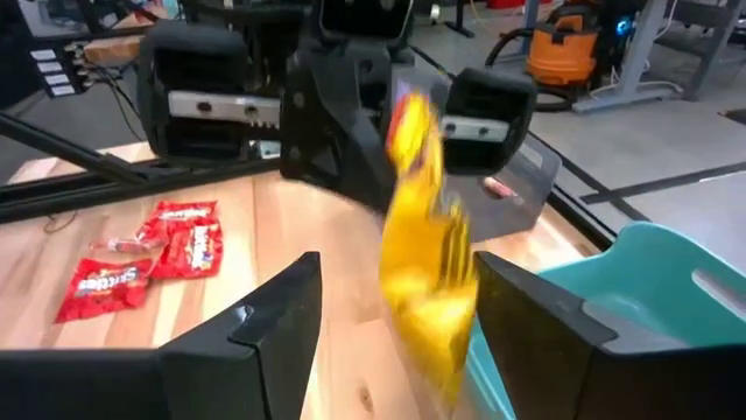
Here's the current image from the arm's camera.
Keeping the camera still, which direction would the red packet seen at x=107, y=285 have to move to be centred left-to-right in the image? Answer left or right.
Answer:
right
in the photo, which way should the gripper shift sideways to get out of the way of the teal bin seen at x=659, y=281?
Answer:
left
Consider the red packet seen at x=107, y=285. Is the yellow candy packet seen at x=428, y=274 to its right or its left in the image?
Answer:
right
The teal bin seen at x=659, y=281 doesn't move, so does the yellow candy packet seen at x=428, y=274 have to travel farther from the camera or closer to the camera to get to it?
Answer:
farther
